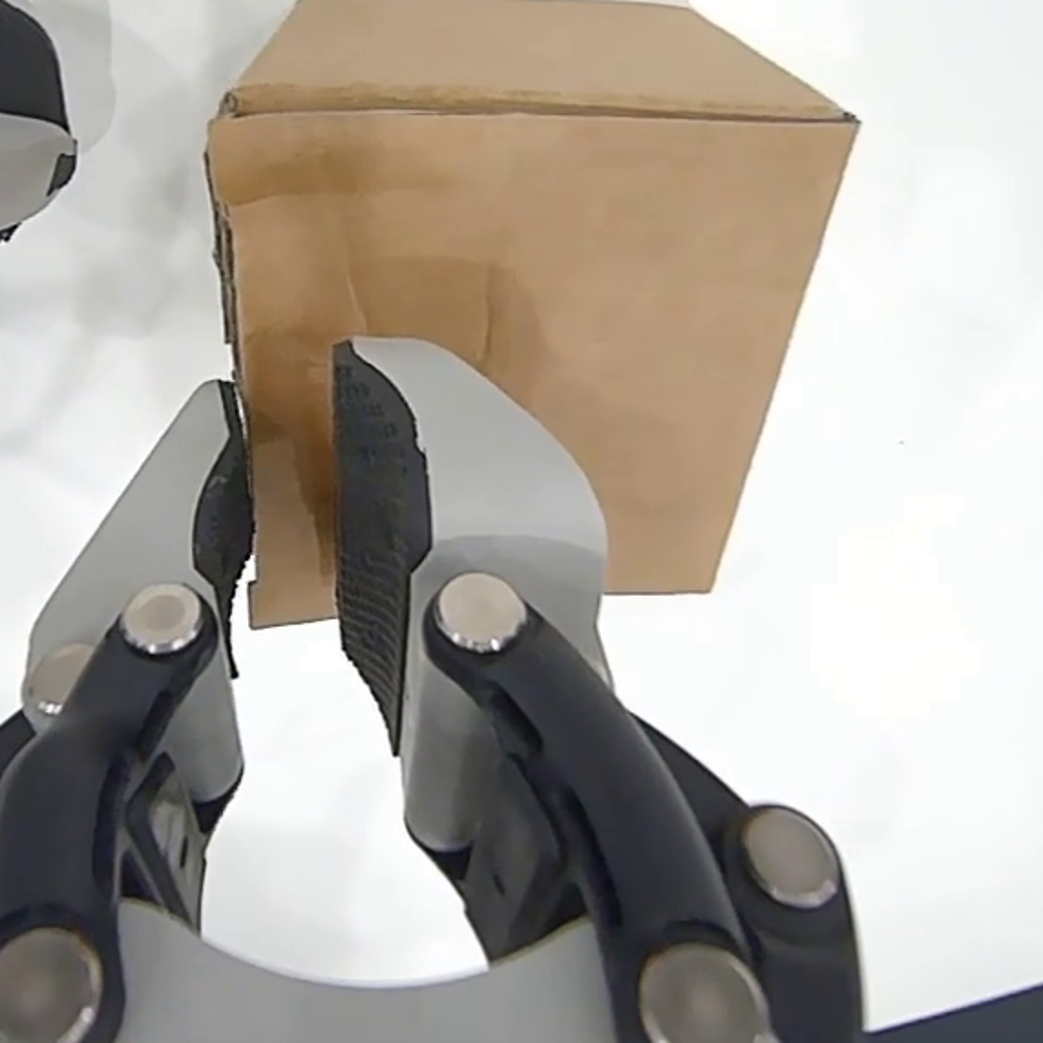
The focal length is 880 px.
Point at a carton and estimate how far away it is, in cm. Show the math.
Pixel: (572, 278)
Opposite edges: (226, 315), (812, 269)
Size in the image = sqrt((812 - 226)**2 + (315 - 269)**2) = 588 px
Actual size ~ 8.1 cm
Distance = focal length * actual size / size in the image = 880 * 8.1 / 588 = 12.1 cm
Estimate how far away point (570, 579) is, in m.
0.094
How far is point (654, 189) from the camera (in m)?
0.114
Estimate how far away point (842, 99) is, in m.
0.183
